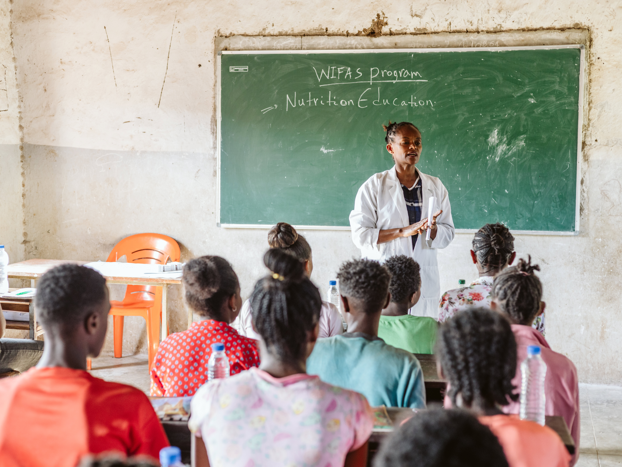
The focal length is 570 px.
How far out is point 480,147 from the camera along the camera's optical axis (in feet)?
12.9

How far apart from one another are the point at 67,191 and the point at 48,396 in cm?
370

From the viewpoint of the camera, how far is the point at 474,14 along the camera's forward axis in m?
3.84

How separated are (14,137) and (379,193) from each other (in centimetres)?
295

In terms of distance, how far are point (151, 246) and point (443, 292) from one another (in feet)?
7.31

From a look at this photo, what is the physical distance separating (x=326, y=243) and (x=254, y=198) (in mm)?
637

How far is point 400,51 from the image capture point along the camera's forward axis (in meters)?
3.94

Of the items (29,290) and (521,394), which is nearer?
(521,394)

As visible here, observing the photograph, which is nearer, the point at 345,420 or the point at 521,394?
the point at 345,420

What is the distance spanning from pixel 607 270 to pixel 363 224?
1.81 metres

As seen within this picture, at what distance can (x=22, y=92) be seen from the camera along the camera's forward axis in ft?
14.4

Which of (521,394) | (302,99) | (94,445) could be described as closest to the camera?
(94,445)

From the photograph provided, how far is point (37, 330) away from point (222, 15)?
2.51 meters

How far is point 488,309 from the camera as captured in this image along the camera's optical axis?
4.04 ft

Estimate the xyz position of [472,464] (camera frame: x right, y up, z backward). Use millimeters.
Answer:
(194, -277, -683)

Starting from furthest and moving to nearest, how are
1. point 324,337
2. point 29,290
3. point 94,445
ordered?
point 29,290
point 324,337
point 94,445

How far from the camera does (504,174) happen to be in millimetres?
3932

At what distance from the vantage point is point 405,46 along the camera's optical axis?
394 centimetres

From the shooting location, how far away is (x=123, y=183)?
4397 mm

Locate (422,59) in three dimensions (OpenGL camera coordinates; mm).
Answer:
(773, 1204, -3922)

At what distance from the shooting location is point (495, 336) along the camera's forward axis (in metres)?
1.14

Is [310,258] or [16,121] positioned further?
[16,121]

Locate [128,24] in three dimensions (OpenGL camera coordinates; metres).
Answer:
(-1.37, 1.57, -4.23)
